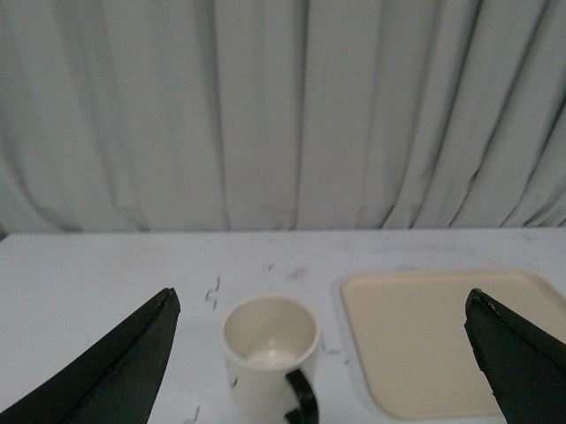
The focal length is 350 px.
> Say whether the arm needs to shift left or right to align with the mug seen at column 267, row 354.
The answer is left.
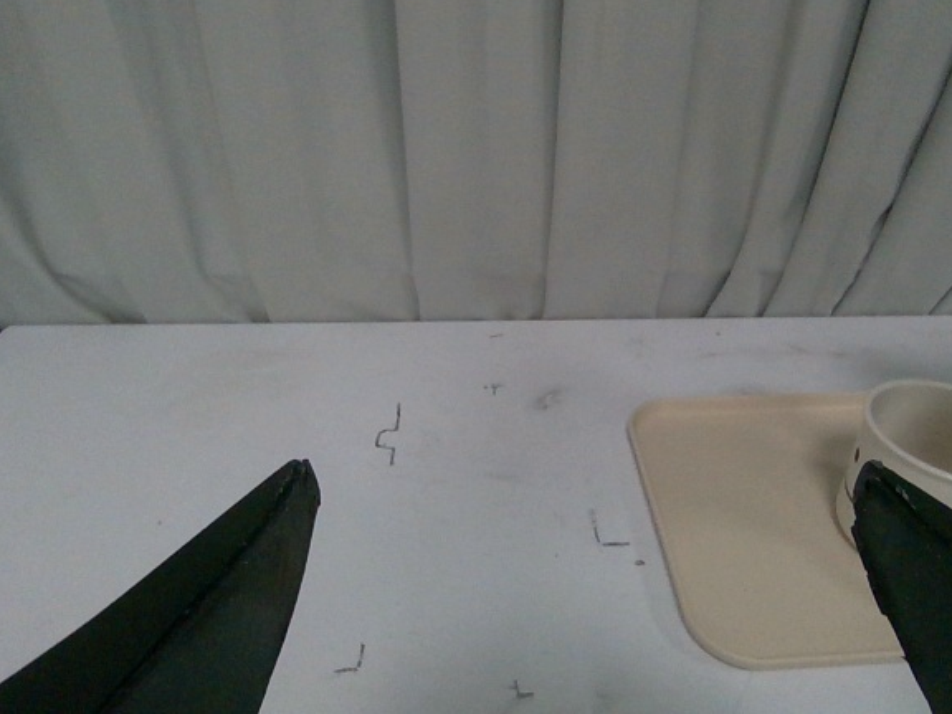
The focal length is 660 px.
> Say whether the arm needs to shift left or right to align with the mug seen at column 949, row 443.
The answer is right.
